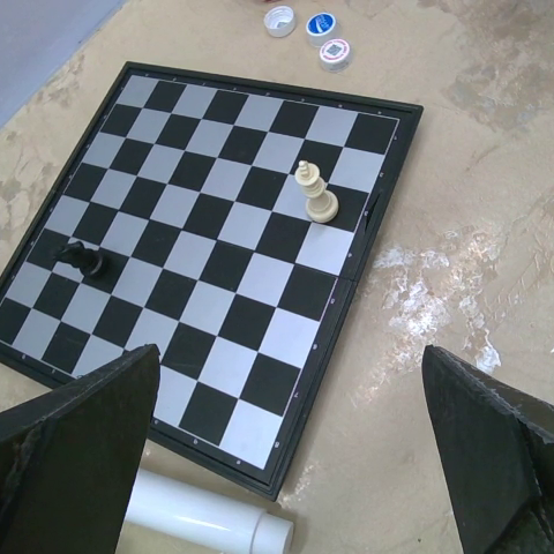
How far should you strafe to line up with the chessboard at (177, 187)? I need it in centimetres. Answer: 11.0 centimetres left
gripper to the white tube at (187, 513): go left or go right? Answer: left
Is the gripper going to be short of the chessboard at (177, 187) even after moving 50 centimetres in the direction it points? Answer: no
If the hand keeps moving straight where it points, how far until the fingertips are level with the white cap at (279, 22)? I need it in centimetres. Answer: approximately 41.8 centimetres
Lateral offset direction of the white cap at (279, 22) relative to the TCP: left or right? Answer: left
